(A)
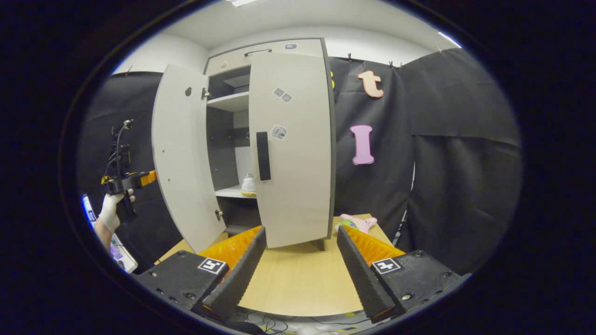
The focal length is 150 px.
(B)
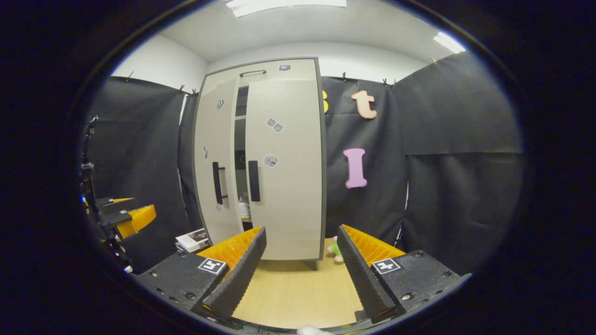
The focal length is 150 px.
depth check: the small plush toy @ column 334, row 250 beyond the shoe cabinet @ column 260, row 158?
yep

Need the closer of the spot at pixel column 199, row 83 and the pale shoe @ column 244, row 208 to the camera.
the pale shoe @ column 244, row 208

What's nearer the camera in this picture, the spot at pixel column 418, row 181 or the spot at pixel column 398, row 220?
the spot at pixel column 418, row 181

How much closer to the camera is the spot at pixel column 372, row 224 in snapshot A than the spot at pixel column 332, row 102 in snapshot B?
245mm

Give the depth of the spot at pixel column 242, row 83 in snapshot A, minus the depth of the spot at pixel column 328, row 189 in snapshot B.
-422mm

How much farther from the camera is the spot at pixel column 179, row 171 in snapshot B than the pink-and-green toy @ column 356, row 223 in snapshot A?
204mm

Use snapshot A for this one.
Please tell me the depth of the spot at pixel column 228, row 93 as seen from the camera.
about 621mm

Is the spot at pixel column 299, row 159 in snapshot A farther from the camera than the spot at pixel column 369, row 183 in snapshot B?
nope

